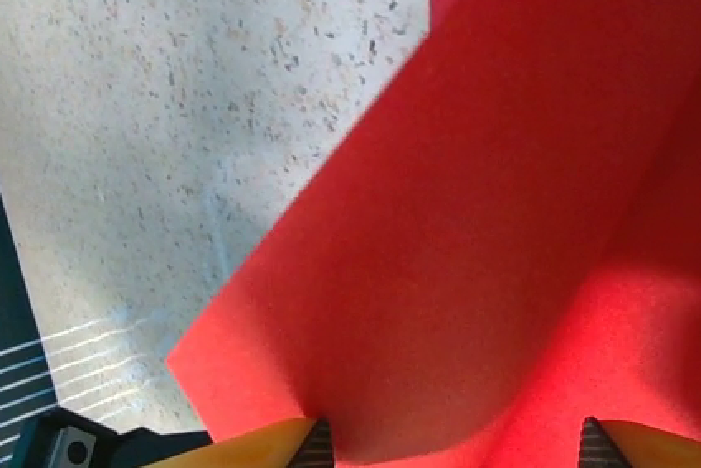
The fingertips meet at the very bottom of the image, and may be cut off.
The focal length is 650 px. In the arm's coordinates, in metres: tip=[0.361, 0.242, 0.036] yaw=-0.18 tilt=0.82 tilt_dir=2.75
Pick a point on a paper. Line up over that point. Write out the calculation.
Paper: at (660, 136)
Going straight down, the gripper lands at: (571, 377)
Offset right in the image ~ 0.014 m
Offset up in the image ~ 0.044 m
Image right, in the arm's axes = (cos(yaw), sin(yaw)) = (cos(-0.18), sin(-0.18)) = (0.984, -0.179)
Image up, in the arm's axes = (-sin(yaw), cos(yaw)) = (0.179, 0.984)
Move = offset right * image right + offset up * image up = 0.014 * (0.984, -0.179) + 0.044 * (0.179, 0.984) = (0.022, 0.041) m
Target = tip + move = (0.361, 0.242) + (0.022, 0.041) = (0.383, 0.283) m
Length of the move = sqrt(0.022**2 + 0.041**2) = 0.047 m
Lined up before the move (within 0.02 m)? 0.047 >= 0.02, so no
